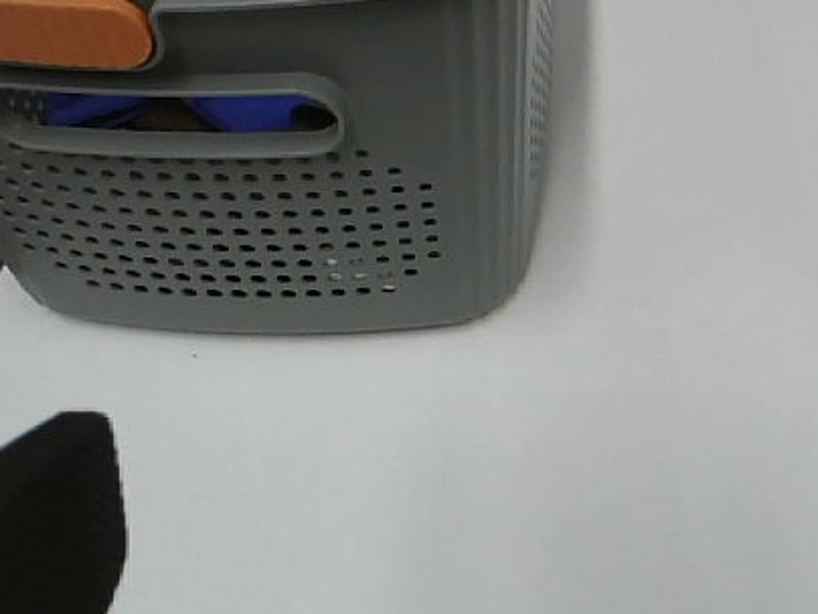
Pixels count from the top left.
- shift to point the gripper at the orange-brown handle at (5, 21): left 14.7 cm; up 2.1 cm
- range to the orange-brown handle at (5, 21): 29.6 cm
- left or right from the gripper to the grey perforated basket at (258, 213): left
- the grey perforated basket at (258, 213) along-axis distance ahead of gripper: 25.0 cm
